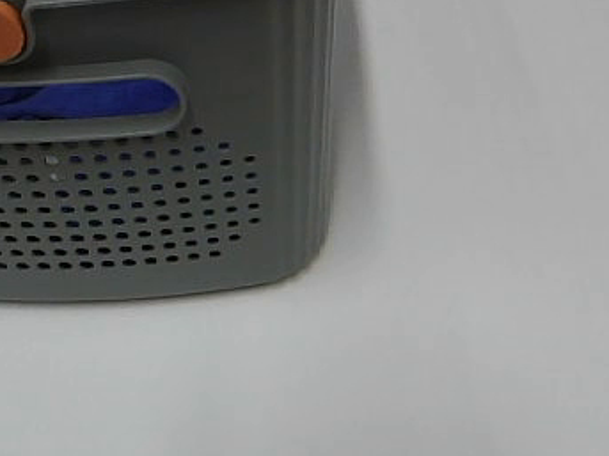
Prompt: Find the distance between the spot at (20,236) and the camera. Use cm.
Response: 39.9 centimetres

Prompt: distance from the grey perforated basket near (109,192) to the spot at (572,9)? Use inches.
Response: 15.0 inches

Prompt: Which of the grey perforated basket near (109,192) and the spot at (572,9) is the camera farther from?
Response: The spot at (572,9)

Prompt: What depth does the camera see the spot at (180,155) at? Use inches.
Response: 14.3 inches

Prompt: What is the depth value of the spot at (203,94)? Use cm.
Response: 34.0 centimetres

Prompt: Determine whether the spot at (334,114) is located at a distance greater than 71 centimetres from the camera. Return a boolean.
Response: False

